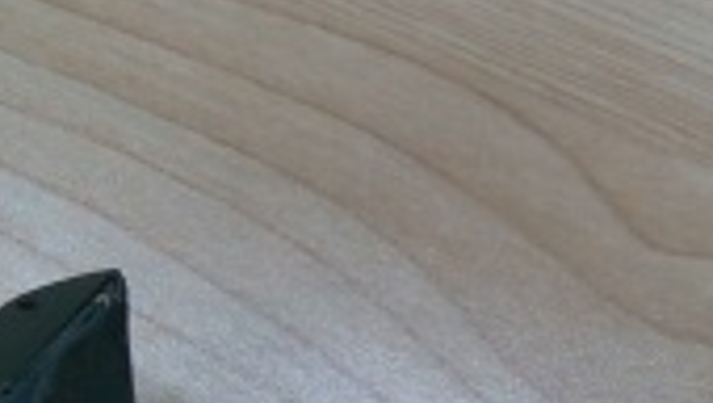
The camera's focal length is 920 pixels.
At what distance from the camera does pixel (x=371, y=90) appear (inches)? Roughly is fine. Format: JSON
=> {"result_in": 5}
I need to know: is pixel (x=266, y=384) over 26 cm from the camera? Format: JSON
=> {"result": false}
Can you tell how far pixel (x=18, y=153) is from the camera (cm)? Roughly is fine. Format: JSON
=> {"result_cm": 13}
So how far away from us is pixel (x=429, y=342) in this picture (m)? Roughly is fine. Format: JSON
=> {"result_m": 0.11}
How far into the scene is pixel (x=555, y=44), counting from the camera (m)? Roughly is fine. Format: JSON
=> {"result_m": 0.13}
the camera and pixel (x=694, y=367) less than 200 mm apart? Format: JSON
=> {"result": true}
